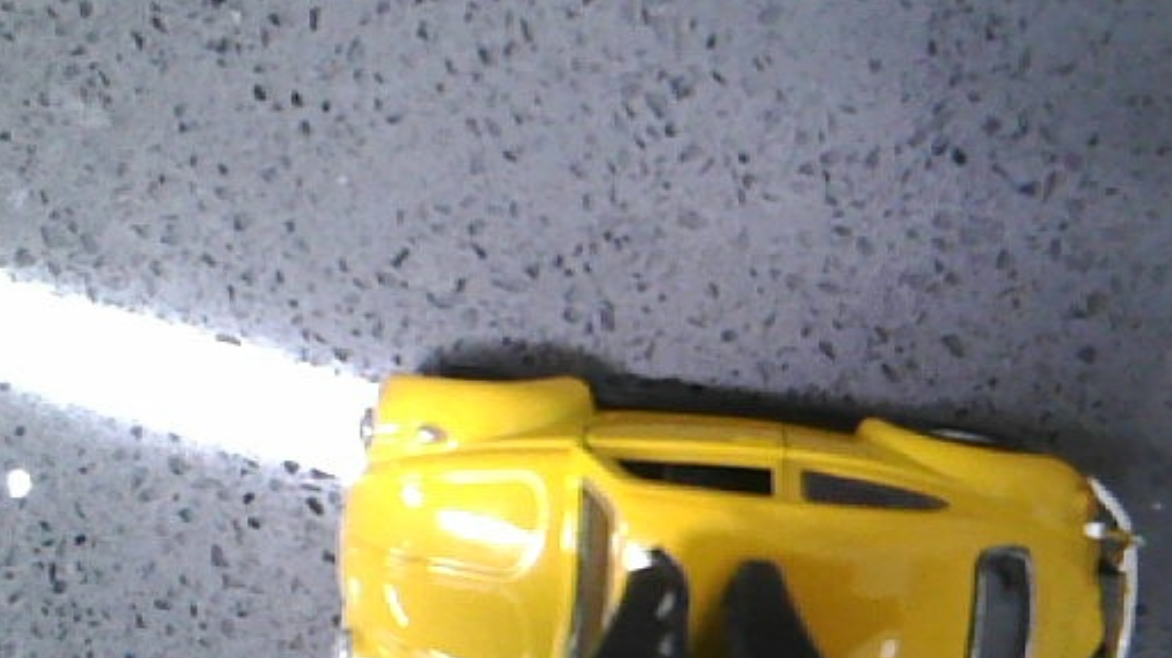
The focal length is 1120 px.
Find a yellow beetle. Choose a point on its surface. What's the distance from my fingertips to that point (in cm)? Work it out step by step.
Where the fingertips would meet: at (698, 645), depth ≈ 11.7 cm
Yellow beetle: at (962, 572), depth ≈ 13.5 cm
Forward = object depth - fingertip depth = 13.5 - 11.7 = 1.8 cm
Right of the fingertips ≈ 3.2 cm
Down from the fingertips ≈ -0.4 cm
Distance = sqrt(forward^2 + right^2 + down^2) = sqrt(1.8^2 + 3.2^2 + (-0.4)^2) = 3.7 cm
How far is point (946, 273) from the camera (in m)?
0.17
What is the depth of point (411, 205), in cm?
16.6
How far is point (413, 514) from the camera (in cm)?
14.3
